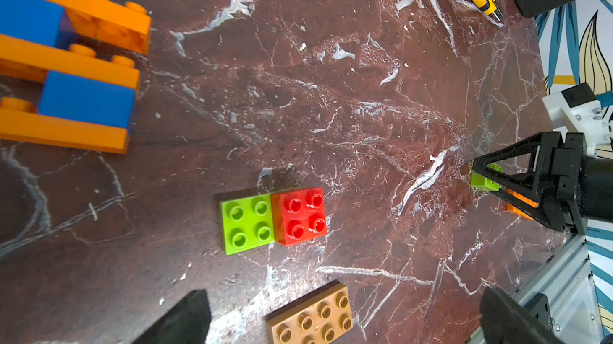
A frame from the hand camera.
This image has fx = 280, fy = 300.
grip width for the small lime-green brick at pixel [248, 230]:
32 millimetres
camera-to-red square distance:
185 millimetres
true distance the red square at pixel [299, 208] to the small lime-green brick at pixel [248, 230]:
37 millimetres
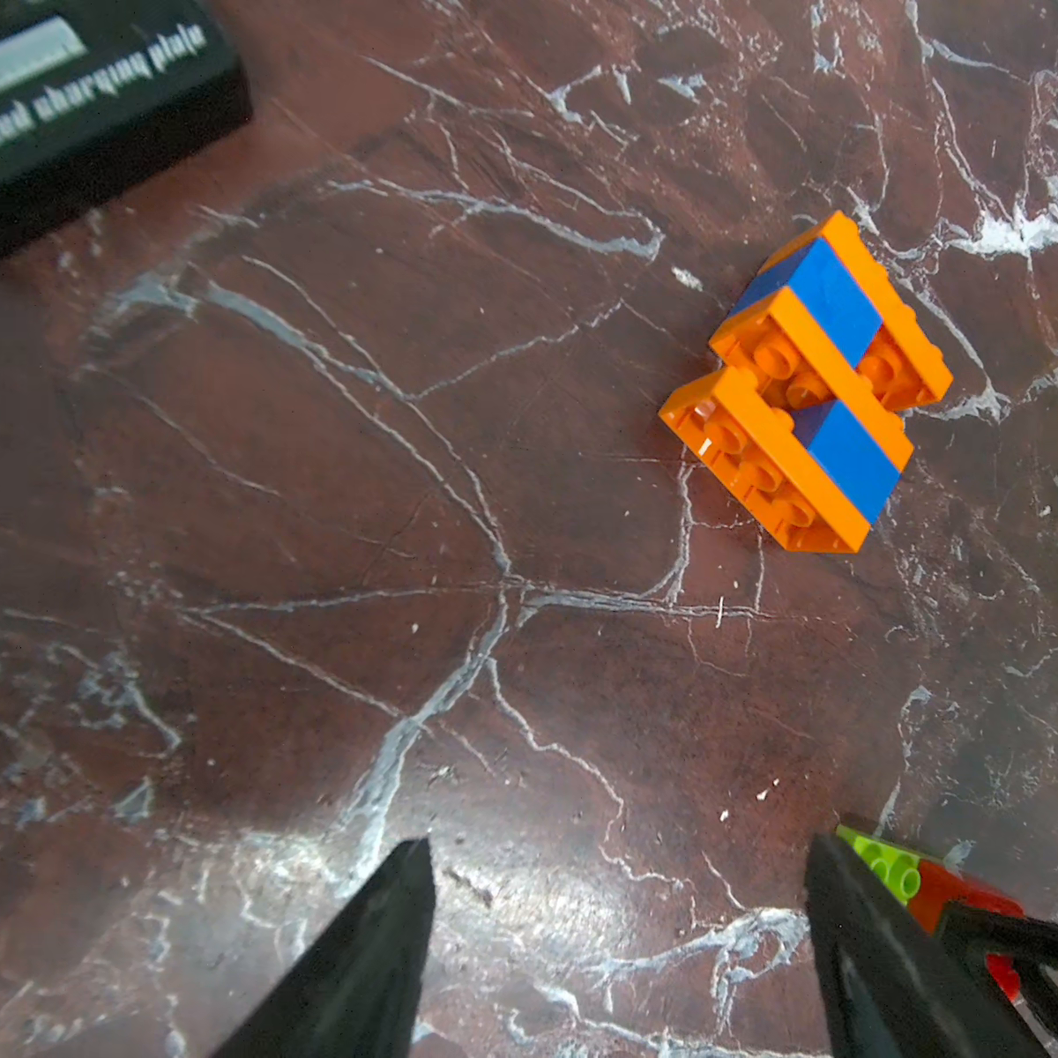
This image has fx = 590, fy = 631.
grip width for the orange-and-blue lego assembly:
68 millimetres
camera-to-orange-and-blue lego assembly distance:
167 millimetres
